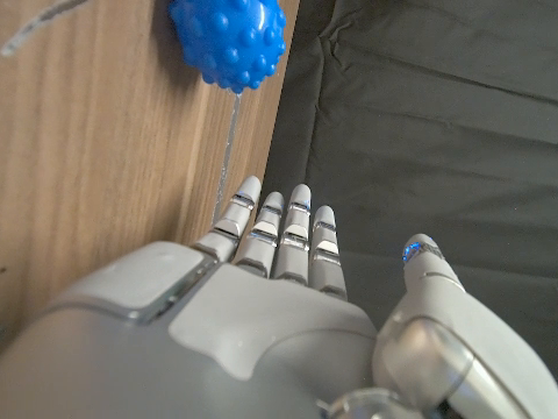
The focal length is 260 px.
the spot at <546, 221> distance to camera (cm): 51.4
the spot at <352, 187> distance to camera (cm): 54.9
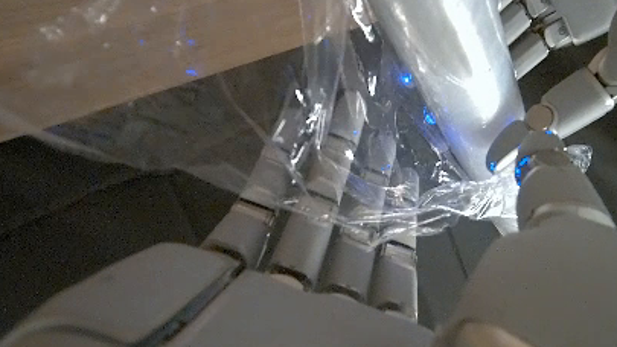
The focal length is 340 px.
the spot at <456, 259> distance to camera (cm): 54.0
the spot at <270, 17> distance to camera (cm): 45.7
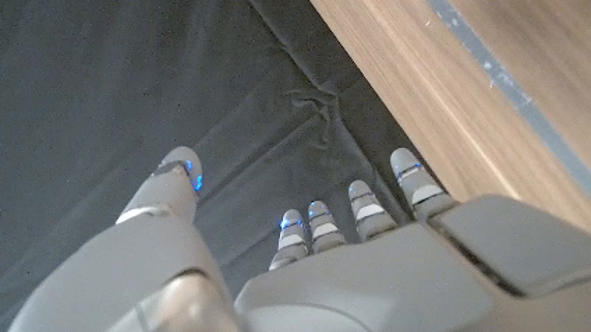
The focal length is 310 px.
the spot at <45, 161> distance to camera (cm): 61.8
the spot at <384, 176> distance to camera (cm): 47.5
